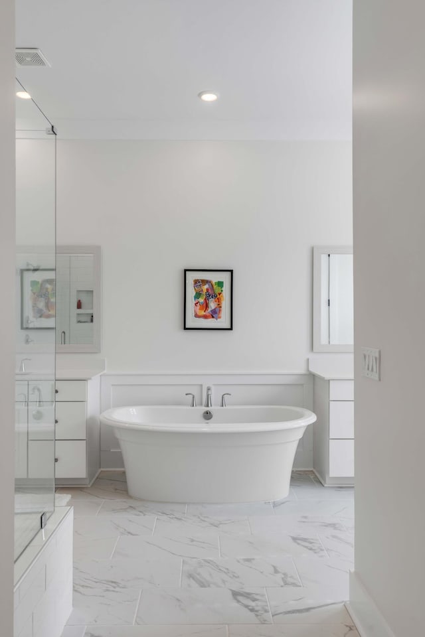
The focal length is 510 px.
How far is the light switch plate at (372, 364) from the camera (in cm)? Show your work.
Endpoints: (371, 348), (371, 379)
Real size ≈ 11.5 cm
Size in pixels = 379 - 348 = 31 px
Depth = focal length · real size / size in pixels = 510 · 11.5 / 31 = 189.2 cm
